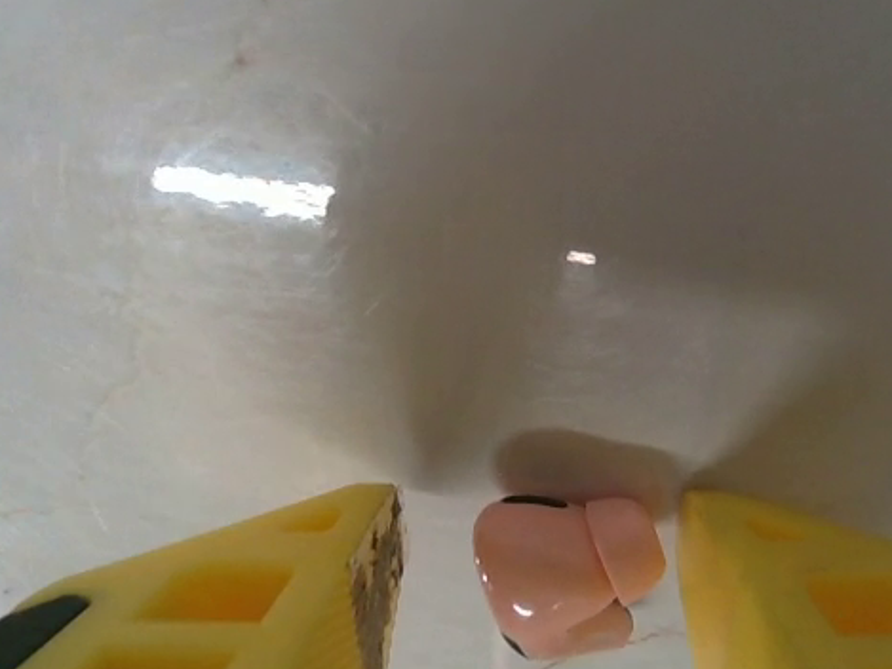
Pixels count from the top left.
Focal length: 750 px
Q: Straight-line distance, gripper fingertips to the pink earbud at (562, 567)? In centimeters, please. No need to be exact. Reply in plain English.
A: From the end effector fingertips to the pink earbud at (562, 567) it is 1 cm.
